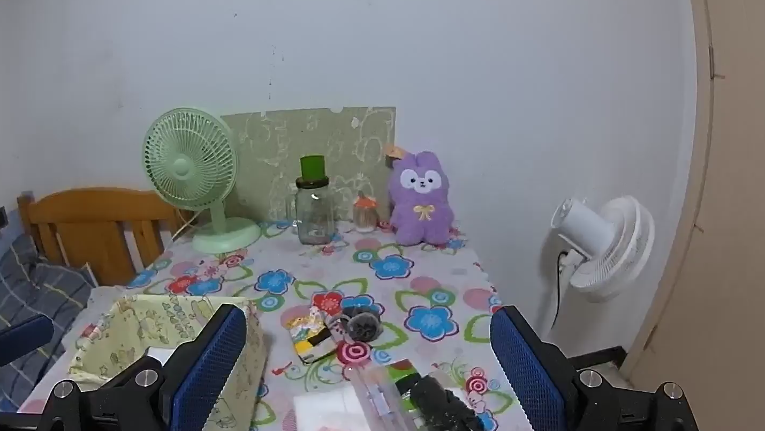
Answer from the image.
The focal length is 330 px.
Starting above the white floor fan, does the gripper need to move right in the image to reach the purple plush?
[1] yes
[2] no
2
If someone looks at this photo as it is, which side, left or right, should they search for the white floor fan?
[1] right
[2] left
1
